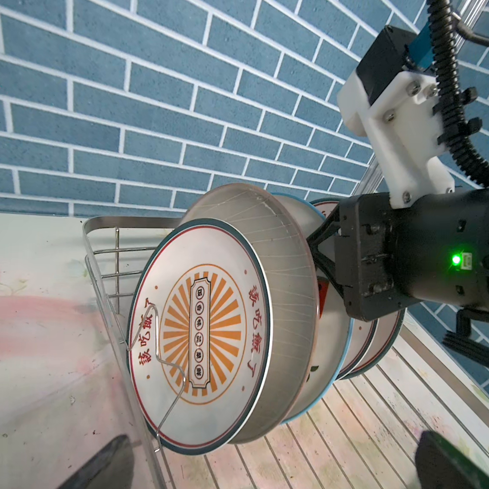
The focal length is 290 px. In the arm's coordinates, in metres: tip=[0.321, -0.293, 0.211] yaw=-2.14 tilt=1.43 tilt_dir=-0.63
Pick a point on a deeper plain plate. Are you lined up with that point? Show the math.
Deeper plain plate: at (240, 204)
Where the gripper would land if it went straight down: below the image
Error right in the image: about -0.024 m
Error up in the image: about 0.179 m
Image right, in the arm's axes = (cos(yaw), sin(yaw)) = (cos(-2.14), sin(-2.14)) = (-0.539, -0.842)
Image up, in the arm's axes = (-sin(yaw), cos(yaw)) = (0.842, -0.539)
Move = error right * image right + error up * image up = -0.024 * (-0.539, -0.842) + 0.179 * (0.842, -0.539) = (0.164, -0.076) m
Goal = tip + move = (0.321, -0.293) + (0.164, -0.076) = (0.485, -0.369) m
Length of the move = sqrt(0.164^2 + (-0.076)^2) = 0.181 m
Lined up (within 0.02 m)? 0.181 >= 0.02, so no
